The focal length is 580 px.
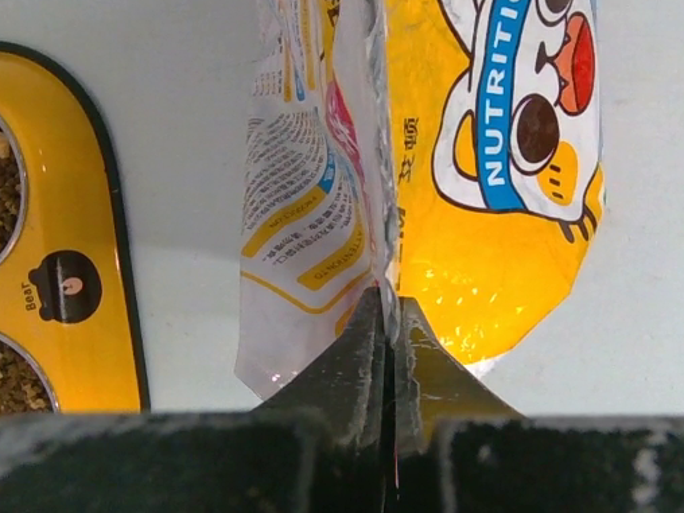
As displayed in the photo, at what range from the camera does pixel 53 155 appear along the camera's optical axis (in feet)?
1.374

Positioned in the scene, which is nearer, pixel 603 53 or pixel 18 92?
pixel 603 53

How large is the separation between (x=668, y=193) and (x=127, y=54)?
38.3 cm

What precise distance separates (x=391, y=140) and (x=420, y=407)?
8.5cm

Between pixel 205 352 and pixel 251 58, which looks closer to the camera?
pixel 251 58

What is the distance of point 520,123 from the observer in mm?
175

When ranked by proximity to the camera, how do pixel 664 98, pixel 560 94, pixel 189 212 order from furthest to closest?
pixel 189 212 > pixel 664 98 > pixel 560 94

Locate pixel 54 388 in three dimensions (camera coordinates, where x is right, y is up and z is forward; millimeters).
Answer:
(-201, -93, 431)

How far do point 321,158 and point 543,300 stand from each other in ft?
0.302

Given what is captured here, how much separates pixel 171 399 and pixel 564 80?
0.380 metres

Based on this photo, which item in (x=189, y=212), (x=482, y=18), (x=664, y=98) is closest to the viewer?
(x=482, y=18)

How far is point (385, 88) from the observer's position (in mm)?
145

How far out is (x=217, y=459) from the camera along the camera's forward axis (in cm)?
3.4

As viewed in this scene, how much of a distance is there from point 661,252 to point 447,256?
0.819ft

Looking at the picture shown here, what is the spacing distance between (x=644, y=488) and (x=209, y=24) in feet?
1.409

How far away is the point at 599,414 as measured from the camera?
1.208ft

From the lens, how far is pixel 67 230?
1.391 feet

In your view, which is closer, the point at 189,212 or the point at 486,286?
the point at 486,286

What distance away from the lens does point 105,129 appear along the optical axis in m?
0.443

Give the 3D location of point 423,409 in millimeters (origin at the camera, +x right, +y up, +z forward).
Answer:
(11, -21, 78)

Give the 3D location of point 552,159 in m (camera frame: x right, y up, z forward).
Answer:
(0.070, 0.032, 0.186)

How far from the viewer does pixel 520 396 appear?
0.382 m

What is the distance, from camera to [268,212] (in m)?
0.216
